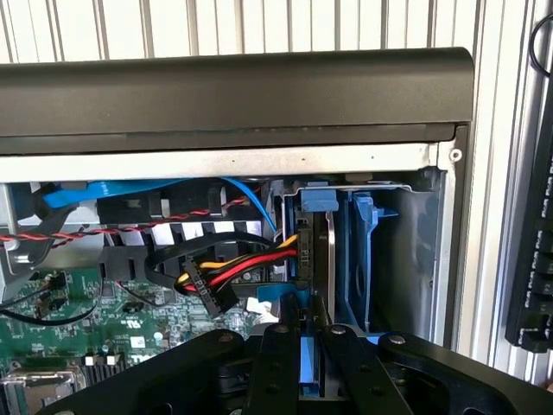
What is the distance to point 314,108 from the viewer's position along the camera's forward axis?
13.3cm

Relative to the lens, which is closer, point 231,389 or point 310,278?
point 231,389

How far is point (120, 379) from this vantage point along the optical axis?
7.9 centimetres

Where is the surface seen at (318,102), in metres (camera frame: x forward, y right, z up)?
(0.133, 0.017, 0.043)

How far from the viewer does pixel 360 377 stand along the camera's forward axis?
7.8 centimetres

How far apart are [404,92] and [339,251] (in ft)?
0.335

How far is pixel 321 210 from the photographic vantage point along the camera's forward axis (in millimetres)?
153

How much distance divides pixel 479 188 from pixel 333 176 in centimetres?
22.7

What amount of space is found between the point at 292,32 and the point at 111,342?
1.096ft

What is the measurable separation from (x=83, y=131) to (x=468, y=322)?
0.373 metres

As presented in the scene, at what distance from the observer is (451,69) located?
5.17 inches

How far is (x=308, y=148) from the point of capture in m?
0.138

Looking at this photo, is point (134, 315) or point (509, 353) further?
point (509, 353)

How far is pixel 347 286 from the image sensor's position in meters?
0.207

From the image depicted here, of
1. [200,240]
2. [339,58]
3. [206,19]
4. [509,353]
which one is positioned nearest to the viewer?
[339,58]

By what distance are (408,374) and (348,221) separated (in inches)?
4.37

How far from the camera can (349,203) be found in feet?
0.647

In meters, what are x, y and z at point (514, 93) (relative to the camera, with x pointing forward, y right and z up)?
(0.298, 0.211, 0.104)

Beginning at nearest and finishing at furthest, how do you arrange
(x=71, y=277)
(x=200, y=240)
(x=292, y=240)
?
(x=292, y=240)
(x=200, y=240)
(x=71, y=277)

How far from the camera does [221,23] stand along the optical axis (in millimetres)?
292

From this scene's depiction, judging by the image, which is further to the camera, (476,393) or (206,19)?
(206,19)

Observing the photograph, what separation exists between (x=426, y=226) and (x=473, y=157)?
0.188 meters

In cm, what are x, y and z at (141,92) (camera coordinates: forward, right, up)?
(13.4, -5.3, 4.7)
